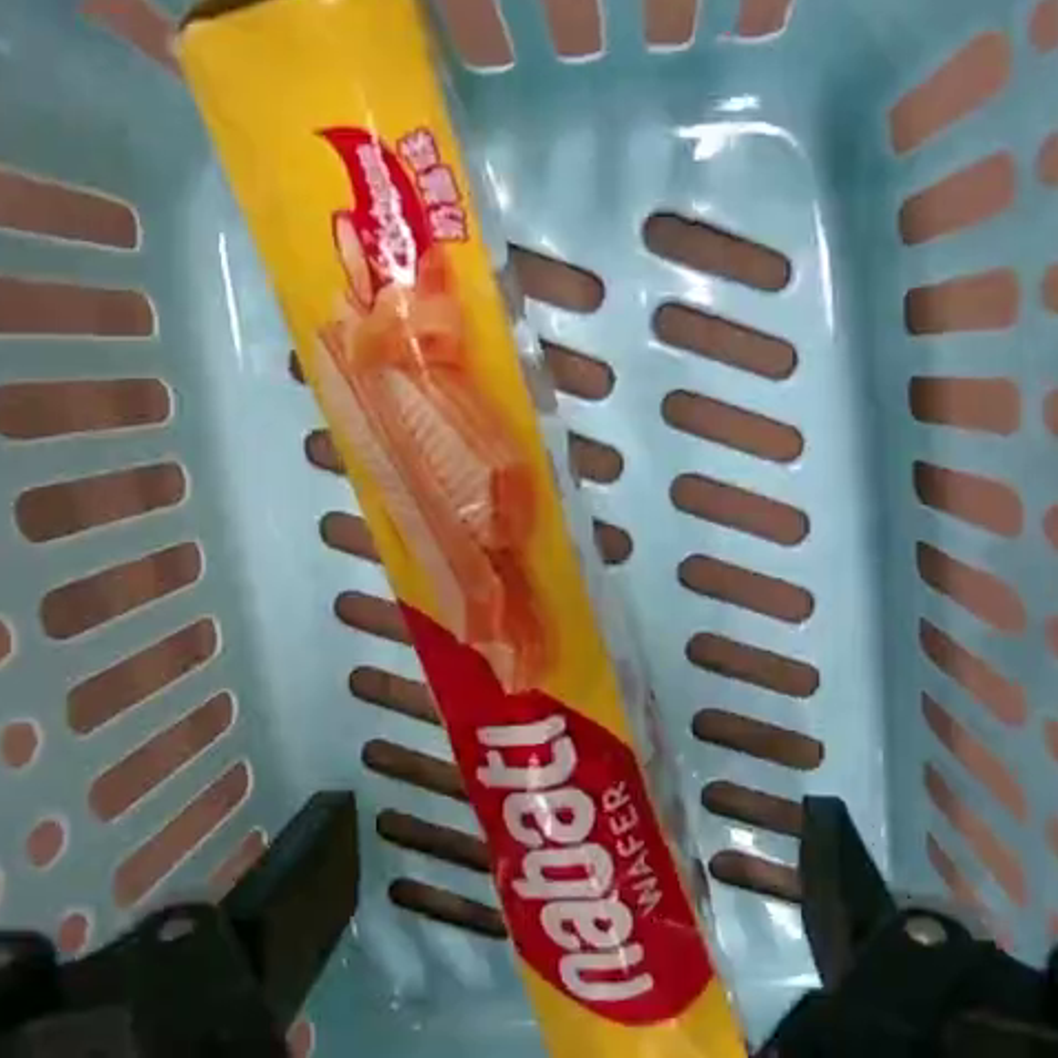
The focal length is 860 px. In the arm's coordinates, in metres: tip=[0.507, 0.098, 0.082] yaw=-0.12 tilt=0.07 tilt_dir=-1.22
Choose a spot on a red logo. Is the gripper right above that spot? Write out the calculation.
Red logo: at (596, 908)
Where the gripper would land: (582, 817)
Gap right in the picture ≈ 0.003 m
Gap up in the picture ≈ -0.007 m
Picture right, in the arm's axes = (cos(yaw), sin(yaw)) = (cos(-0.12), sin(-0.12)) = (0.993, -0.120)
Picture up, in the arm's axes = (-sin(yaw), cos(yaw)) = (0.120, 0.993)
Move = gap right × picture right + gap up × picture up = 0.003 × (0.993, -0.120) + (-0.007) × (0.120, 0.993) = (0.002, -0.007) m
New position = tip + move = (0.507, 0.098) + (0.002, -0.007) = (0.509, 0.091) m
Length of the move = √(0.002² + (-0.007)²) = 0.007 m
Lined up (within 0.02 m)? 0.007 < 0.02, so yes
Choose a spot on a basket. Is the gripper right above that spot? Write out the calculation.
Basket: at (930, 295)
Where the gripper would land: (582, 817)
Gap right in the picture ≈ 0.074 m
Gap up in the picture ≈ 0.096 m
Picture right, in the arm's axes = (cos(yaw), sin(yaw)) = (cos(-0.12), sin(-0.12)) = (0.993, -0.120)
Picture up, in the arm's axes = (-sin(yaw), cos(yaw)) = (0.120, 0.993)
Move = gap right × picture right + gap up × picture up = 0.074 × (0.993, -0.120) + 0.096 × (0.120, 0.993) = (0.085, 0.086) m
New position = tip + move = (0.507, 0.098) + (0.085, 0.086) = (0.592, 0.184) m
Length of the move = √(0.085² + 0.086²) = 0.121 m
Lined up (within 0.02 m)? 0.121 ≥ 0.02, so no
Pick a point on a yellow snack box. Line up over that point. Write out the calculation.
Yellow snack box: at (317, 89)
Where the gripper would land: (582, 817)
Gap right in the picture ≈ -0.034 m
Gap up in the picture ≈ 0.119 m
Picture right, in the arm's axes = (cos(yaw), sin(yaw)) = (cos(-0.12), sin(-0.12)) = (0.993, -0.120)
Picture up, in the arm's axes = (-sin(yaw), cos(yaw)) = (0.120, 0.993)
Move = gap right × picture right + gap up × picture up = -0.034 × (0.993, -0.120) + 0.119 × (0.120, 0.993) = (-0.019, 0.122) m
New position = tip + move = (0.507, 0.098) + (-0.019, 0.122) = (0.488, 0.220) m
Length of the move = √((-0.019)² + 0.122²) = 0.123 m
Lined up before the move (within 0.02 m)? 0.123 ≥ 0.02, so no
